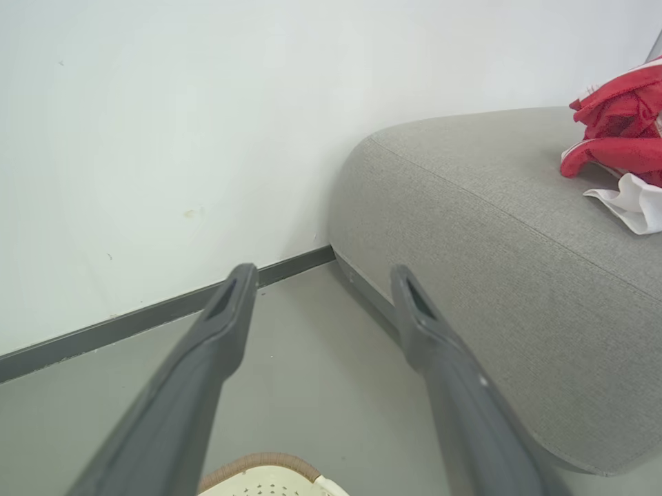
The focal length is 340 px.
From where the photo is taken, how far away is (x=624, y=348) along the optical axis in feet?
1.042

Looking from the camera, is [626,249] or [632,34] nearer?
[626,249]

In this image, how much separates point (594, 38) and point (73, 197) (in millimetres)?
1298

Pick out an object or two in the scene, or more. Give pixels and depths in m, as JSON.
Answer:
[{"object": "clothing", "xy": [657, 151], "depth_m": 0.357}, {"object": "baseboard", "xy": [85, 337], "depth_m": 0.521}]

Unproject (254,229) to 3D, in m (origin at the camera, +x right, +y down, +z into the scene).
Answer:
(-0.141, -0.033, 0.621)

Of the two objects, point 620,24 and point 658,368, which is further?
point 620,24

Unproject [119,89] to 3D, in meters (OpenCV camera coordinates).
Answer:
(-0.248, -0.186, 0.387)

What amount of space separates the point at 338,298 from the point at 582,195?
1.474ft

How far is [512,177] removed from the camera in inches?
17.11

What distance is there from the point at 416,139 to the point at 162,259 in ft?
1.464

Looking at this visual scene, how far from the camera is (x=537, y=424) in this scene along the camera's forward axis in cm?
39.4

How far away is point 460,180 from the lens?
0.448 m

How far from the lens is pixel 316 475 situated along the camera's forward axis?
0.311m

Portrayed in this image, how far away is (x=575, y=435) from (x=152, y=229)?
61.1 cm

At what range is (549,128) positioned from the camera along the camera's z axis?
1.904ft

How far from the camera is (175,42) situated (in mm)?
396

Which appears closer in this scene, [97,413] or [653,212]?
[653,212]

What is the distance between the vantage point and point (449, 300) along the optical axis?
0.456 metres
